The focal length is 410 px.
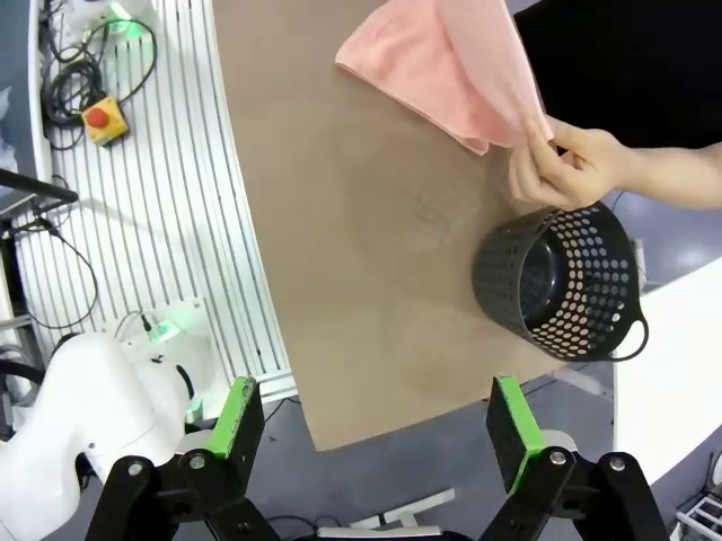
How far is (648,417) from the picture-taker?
0.846 m

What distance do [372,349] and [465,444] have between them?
1363 mm

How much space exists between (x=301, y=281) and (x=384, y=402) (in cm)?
25.7

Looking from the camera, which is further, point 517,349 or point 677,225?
point 677,225

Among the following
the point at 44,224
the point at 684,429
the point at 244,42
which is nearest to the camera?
the point at 244,42

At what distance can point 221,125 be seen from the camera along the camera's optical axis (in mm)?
741

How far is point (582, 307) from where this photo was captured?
0.656 metres

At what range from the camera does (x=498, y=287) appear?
58.4 centimetres

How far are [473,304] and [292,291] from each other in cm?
31.8

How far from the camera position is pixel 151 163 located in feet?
2.361

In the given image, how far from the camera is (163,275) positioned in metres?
0.738

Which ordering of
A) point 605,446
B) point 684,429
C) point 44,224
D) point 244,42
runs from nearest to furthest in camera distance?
1. point 244,42
2. point 44,224
3. point 684,429
4. point 605,446

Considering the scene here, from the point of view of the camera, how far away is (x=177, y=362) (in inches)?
23.55

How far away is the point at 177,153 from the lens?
0.728 m

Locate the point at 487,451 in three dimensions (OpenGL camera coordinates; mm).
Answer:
(609, -846, -1800)

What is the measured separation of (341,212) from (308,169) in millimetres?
88

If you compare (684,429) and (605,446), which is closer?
(684,429)

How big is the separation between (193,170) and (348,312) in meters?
0.415

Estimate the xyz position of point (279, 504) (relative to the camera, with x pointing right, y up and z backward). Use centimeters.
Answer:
(-37.7, -102.2, -161.8)

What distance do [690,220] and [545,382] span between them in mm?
1520

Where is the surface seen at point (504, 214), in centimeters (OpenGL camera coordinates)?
(26.2, 11.7, -71.6)

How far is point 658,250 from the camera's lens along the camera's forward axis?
1954mm

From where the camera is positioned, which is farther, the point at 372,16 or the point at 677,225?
the point at 677,225
